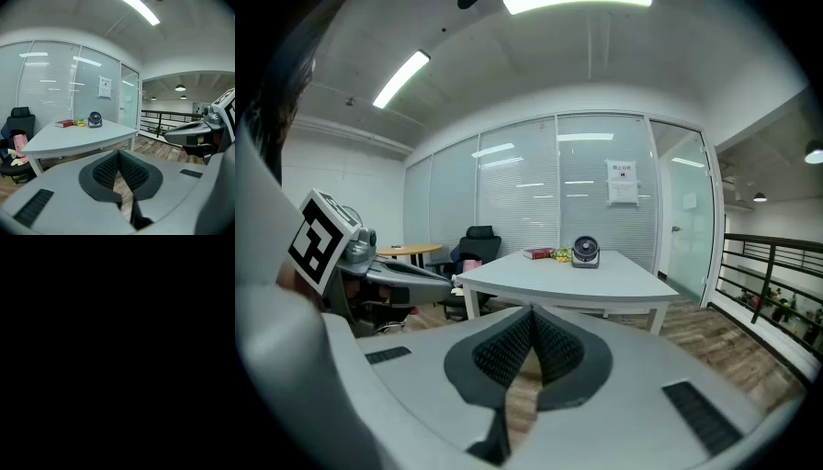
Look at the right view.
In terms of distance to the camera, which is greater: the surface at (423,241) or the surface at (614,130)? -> The surface at (423,241) is deeper.
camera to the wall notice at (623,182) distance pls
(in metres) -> Looks like 1.25 meters.
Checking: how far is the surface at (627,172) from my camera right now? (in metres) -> Approximately 1.23 meters.
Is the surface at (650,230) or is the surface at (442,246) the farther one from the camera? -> Farther: the surface at (442,246)
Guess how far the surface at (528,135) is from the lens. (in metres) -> The depth is 1.51 meters.
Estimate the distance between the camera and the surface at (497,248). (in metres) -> Roughly 1.59 meters from the viewpoint.
